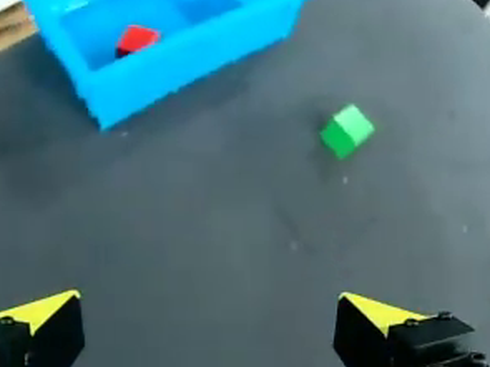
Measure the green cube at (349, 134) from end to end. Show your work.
Physical size ≈ 3.5 cm
Edges: (331, 116), (361, 146)
Size in the image = √((361 − 331)² + (146 − 116)²) = 42 px
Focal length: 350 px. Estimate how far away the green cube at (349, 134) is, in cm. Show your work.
Distance = focal length × physical size / size in the image = 350 × 3.5 / 42 = 29.2 cm
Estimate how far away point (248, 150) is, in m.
0.286
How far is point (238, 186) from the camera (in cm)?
27.2
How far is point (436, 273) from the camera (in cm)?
26.1
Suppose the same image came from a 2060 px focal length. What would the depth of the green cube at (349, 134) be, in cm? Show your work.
Distance = focal length × physical size / size in the image = 2060 × 3.5 / 42 = 171.7 cm
